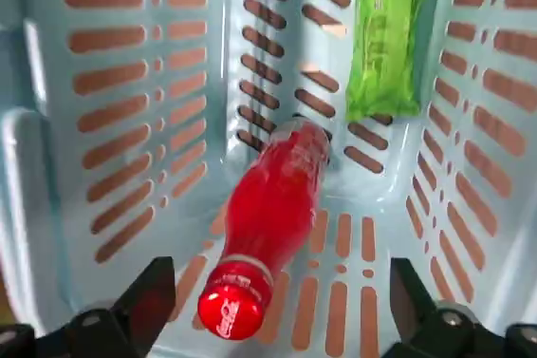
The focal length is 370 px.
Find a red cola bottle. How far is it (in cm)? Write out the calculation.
Location: (272, 216)
Edge pixels: (226, 210), (300, 247)
Size in pixels = √((300 − 226)² + (247 − 210)²) = 83 px
Physical size ≈ 4.1 cm
Distance = focal length × physical size ÷ size in pixels = 370 × 4.1 ÷ 83 = 18.3 cm
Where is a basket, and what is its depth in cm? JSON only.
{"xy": [114, 46], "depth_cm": 18.4}
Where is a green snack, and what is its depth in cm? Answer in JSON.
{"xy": [388, 26], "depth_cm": 24.3}
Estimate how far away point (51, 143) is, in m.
0.16
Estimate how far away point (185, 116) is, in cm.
26.7
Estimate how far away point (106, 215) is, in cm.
20.0
